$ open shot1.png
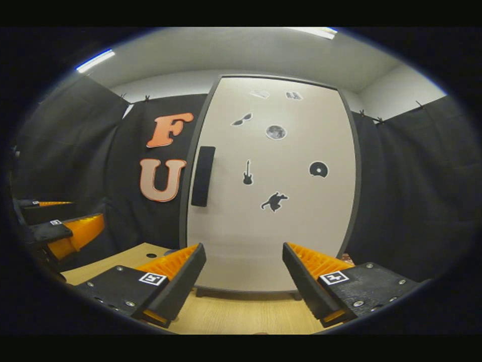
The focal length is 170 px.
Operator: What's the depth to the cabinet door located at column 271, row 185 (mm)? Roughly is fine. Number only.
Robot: 319
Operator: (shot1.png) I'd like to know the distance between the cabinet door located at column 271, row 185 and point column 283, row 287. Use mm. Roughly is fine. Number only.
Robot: 276
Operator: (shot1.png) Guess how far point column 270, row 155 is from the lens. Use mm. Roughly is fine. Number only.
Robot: 328
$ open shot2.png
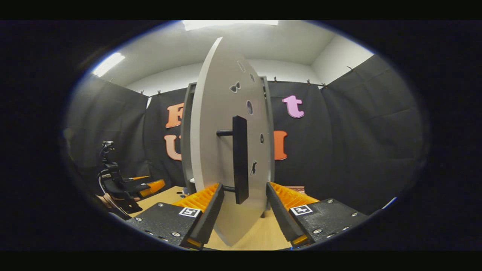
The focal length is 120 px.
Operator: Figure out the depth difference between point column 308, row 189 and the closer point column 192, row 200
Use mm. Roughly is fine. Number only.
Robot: 766
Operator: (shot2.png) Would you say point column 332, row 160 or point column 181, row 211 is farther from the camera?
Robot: point column 332, row 160
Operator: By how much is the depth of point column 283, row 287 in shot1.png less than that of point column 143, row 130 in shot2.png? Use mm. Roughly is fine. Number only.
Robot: 563
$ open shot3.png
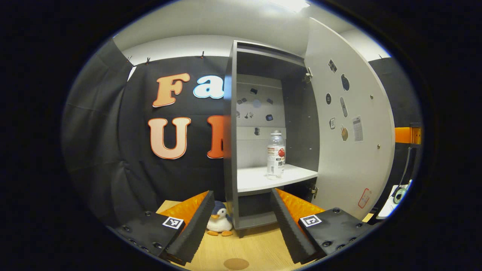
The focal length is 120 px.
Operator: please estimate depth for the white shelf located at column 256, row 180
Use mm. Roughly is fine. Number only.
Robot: 399
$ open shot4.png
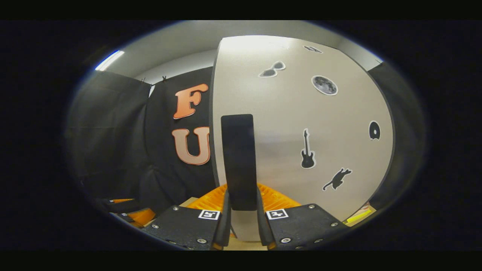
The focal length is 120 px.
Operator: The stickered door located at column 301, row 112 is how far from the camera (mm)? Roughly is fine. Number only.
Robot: 140
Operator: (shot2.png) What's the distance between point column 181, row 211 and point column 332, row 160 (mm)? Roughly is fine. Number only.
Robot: 1199
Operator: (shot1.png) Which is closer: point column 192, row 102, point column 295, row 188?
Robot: point column 295, row 188
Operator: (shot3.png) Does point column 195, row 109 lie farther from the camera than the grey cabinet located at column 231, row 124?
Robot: yep
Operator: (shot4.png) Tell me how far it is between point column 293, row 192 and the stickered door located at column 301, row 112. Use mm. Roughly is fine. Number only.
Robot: 123
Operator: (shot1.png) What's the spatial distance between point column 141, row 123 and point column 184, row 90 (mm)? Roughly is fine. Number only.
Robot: 603
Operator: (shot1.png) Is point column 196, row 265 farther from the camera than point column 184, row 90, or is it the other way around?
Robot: point column 184, row 90
